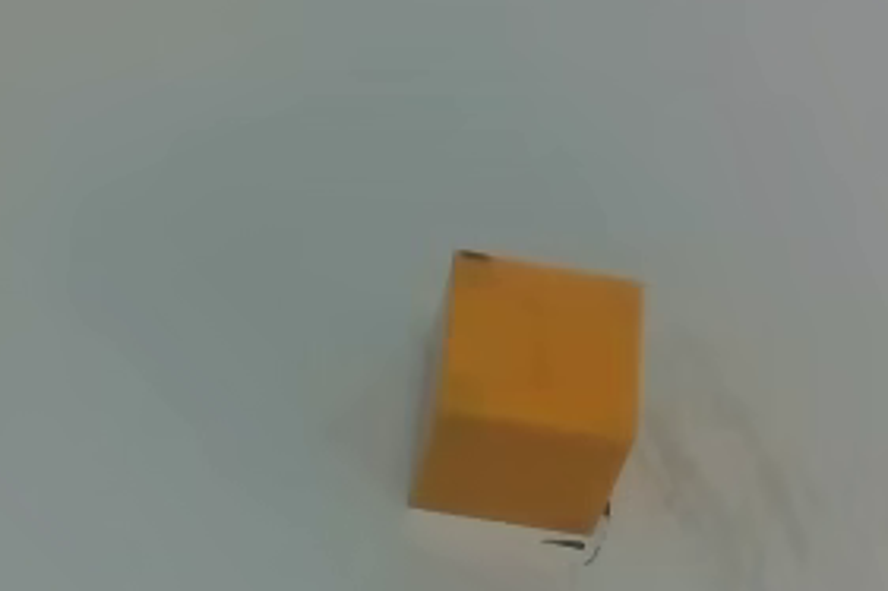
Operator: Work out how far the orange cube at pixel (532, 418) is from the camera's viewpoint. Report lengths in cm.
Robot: 36.5 centimetres from the camera.
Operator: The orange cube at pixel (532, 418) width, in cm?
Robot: It measures about 3.9 centimetres.
